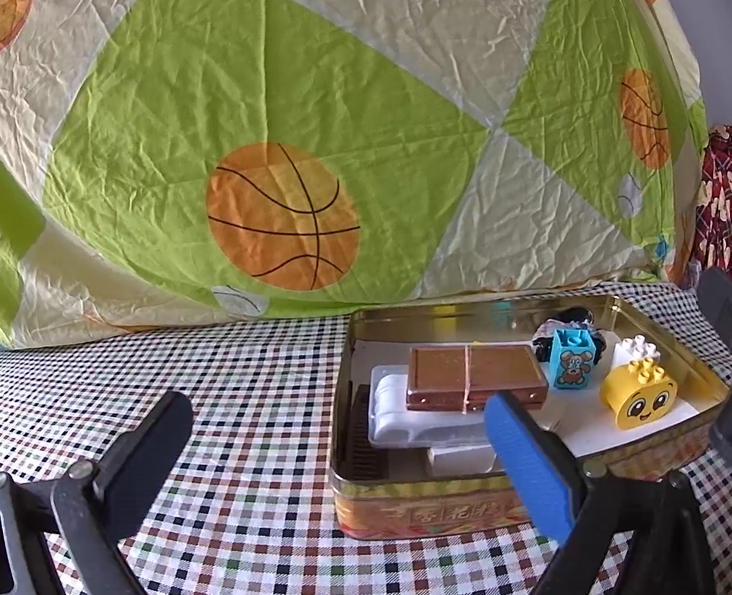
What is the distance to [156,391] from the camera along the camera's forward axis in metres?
0.286

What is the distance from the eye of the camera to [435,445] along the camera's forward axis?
180mm

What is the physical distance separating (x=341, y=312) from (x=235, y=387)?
0.159 metres

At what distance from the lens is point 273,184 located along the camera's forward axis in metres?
0.325

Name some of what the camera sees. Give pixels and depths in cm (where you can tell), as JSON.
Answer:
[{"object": "blue mouse brick", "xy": [572, 361], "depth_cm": 24.0}, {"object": "brown flat box", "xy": [474, 375], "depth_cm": 17.4}, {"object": "yellow smiley brick", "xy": [638, 398]}, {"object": "gold tin tray", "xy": [405, 505], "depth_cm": 14.2}, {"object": "white case", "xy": [405, 413], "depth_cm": 18.3}]

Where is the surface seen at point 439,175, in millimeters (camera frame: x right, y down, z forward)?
(79, -128, 351)

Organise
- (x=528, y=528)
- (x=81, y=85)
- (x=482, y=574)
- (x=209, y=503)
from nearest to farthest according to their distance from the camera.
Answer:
1. (x=482, y=574)
2. (x=528, y=528)
3. (x=209, y=503)
4. (x=81, y=85)

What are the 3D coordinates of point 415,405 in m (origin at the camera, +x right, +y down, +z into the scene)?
(0.026, 0.055, 0.173)

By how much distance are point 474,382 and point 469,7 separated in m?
0.395

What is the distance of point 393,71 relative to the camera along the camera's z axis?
11.99 inches

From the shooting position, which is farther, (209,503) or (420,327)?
(420,327)

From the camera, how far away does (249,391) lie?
290mm

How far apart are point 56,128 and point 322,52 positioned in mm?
312

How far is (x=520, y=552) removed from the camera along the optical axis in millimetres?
138

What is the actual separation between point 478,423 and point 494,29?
1.331 ft

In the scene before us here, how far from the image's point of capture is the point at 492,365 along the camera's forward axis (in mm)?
179

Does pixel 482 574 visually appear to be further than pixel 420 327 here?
No

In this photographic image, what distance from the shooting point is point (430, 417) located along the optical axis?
178 millimetres
